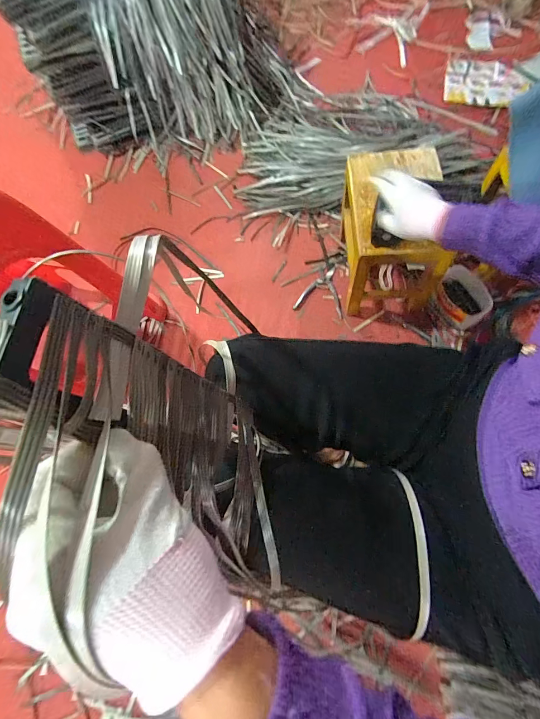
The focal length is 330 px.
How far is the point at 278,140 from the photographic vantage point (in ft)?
3.431

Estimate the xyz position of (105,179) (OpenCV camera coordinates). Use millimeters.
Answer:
(-556, -616, 1127)

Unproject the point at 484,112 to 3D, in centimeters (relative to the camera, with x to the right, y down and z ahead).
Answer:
(72.5, -83.2, 104.4)

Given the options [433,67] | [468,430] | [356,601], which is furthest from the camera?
[433,67]

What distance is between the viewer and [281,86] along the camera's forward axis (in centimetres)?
117.1

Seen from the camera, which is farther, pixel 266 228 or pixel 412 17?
pixel 412 17

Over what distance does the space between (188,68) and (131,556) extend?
1.285 metres

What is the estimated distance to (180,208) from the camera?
3.471 ft

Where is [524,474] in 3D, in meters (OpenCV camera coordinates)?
(0.190, 0.085, 0.242)

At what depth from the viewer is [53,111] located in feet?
4.095

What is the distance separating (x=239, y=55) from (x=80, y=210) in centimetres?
71.9

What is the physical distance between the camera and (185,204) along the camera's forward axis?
1.064 m

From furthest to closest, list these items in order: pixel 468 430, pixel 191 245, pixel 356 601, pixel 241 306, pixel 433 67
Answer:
pixel 433 67 → pixel 191 245 → pixel 241 306 → pixel 468 430 → pixel 356 601

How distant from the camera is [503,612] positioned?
324 millimetres

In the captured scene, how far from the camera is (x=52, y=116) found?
124.7 centimetres

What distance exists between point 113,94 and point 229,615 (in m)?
1.352

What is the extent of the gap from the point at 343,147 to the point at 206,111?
0.469 meters

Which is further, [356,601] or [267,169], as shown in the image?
[267,169]

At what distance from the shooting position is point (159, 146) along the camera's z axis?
113.8 cm

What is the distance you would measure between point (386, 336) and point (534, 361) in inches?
23.79

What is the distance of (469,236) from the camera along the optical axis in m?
0.423

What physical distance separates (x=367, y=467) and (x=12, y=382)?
372mm

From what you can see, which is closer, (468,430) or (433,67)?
(468,430)
